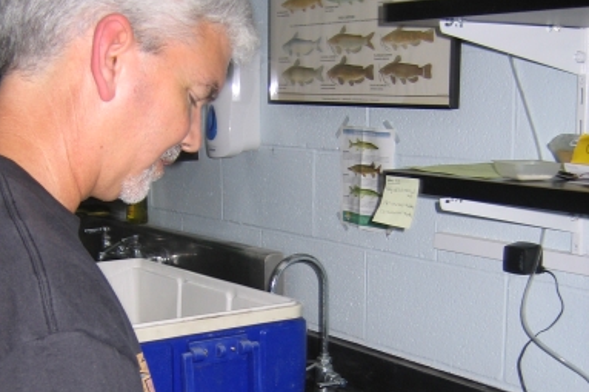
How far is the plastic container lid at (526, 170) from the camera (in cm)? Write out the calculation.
Opposite edges: (493, 167), (560, 167)
True size ~ 9.9 cm
Size in pixels = 560 - 493 = 67 px
Focal length ~ 870 px
Depth = focal length * true size / size in pixels = 870 * 9.9 / 67 = 128.6 cm
